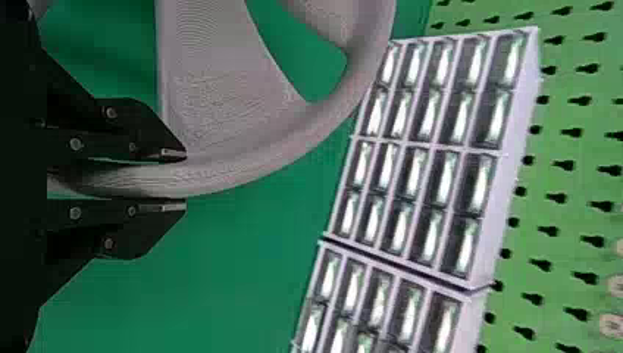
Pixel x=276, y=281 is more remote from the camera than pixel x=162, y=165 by 313 mm.
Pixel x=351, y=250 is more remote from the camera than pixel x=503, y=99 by 92 mm.
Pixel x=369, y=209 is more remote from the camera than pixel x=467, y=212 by 82 mm.
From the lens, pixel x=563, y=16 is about 495 mm away.
